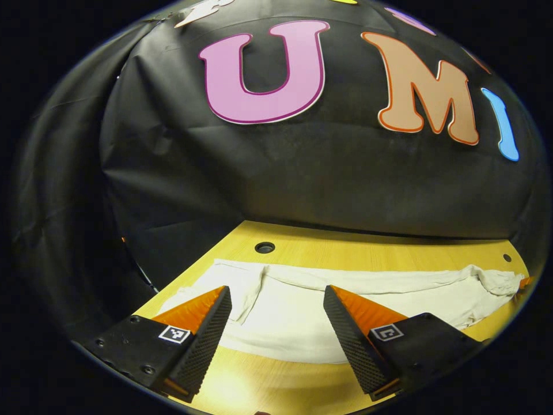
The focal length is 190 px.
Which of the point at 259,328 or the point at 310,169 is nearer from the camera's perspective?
the point at 259,328

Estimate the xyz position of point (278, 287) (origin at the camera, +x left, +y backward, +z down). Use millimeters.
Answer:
(-3, -290, 156)

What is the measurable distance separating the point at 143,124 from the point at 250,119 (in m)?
0.263

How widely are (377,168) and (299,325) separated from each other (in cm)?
31.6

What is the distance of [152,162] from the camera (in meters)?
0.361

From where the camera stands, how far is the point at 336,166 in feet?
1.015

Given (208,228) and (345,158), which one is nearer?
(345,158)

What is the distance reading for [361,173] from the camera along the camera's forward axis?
0.990 feet

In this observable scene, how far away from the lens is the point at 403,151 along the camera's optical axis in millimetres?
247

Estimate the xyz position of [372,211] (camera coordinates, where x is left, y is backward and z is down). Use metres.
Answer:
(-0.202, -0.348, 0.010)

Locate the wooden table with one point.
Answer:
(370,251)

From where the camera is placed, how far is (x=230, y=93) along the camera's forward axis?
260 millimetres

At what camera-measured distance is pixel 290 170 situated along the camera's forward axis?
1.130ft

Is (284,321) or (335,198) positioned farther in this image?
(335,198)

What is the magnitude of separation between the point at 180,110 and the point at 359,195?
41.6 cm

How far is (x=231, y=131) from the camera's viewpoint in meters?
0.326

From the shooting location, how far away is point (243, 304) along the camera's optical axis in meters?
0.248

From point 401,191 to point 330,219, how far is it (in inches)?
6.80
